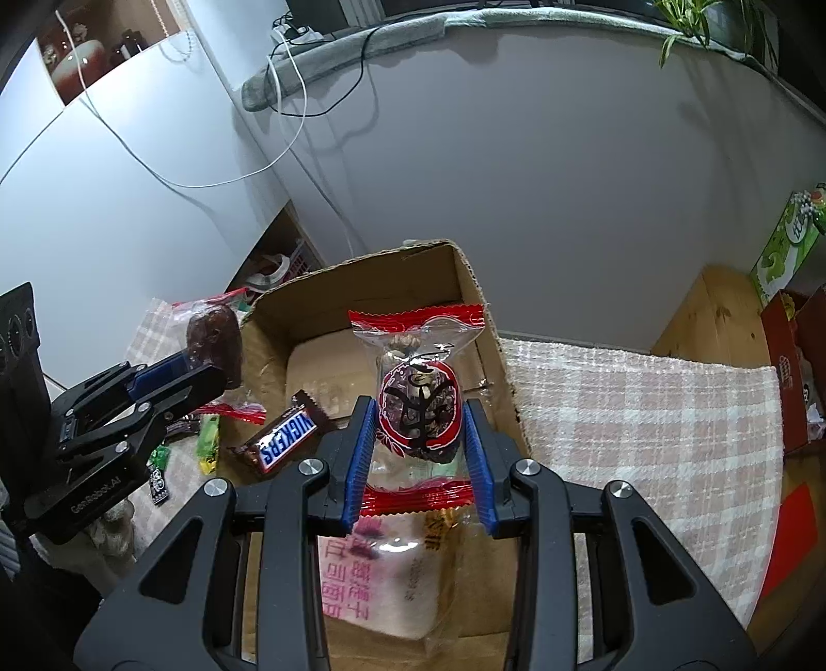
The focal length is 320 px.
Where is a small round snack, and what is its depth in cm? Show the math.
Location: (419, 399)
Edge pixels: (416, 456), (423, 358)
Size in the image = √((423 - 416)² + (456 - 358)²) = 98 px
Real size ≈ 3.7 cm
Distance from the camera = focal length · real size / size in the image = 320 · 3.7 / 98 = 12.1 cm
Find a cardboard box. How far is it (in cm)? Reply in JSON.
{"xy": [297, 341], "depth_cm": 26.1}
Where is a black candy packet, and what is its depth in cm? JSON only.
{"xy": [294, 434], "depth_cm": 18.6}
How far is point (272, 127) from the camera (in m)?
0.515
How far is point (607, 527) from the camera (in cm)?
5.6
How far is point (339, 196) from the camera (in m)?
0.650
